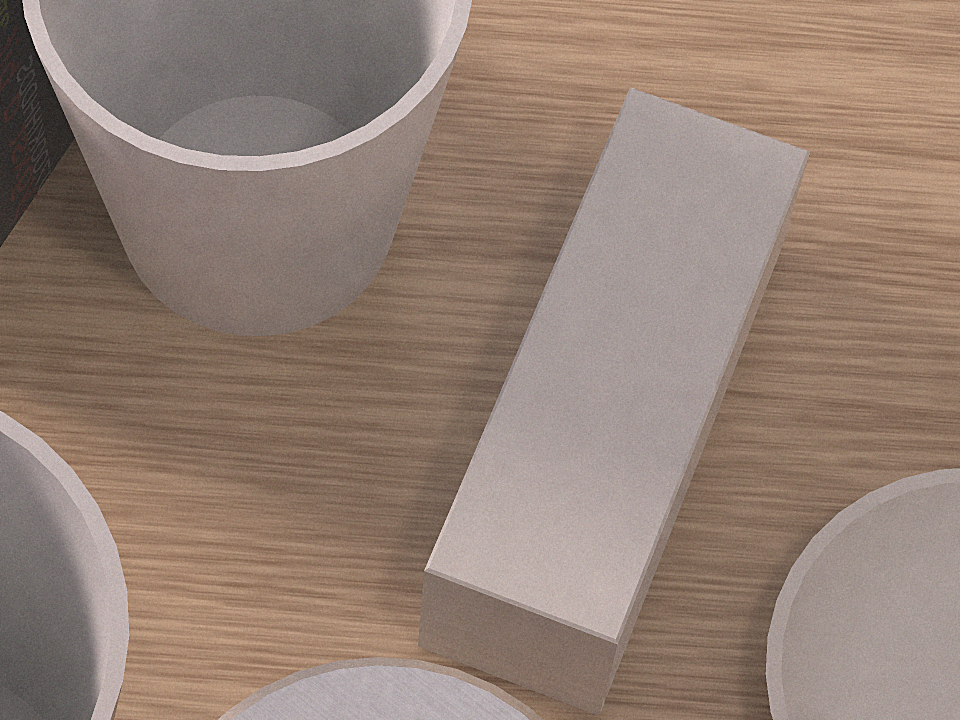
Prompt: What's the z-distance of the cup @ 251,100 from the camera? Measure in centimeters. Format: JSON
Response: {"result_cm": 65.4}

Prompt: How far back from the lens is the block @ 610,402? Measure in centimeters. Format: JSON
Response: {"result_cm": 58.6}

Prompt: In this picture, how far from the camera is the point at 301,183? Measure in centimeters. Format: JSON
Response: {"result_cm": 55.4}

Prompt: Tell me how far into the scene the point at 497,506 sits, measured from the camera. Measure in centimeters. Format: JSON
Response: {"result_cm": 57.6}

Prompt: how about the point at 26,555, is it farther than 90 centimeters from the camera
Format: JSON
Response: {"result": false}

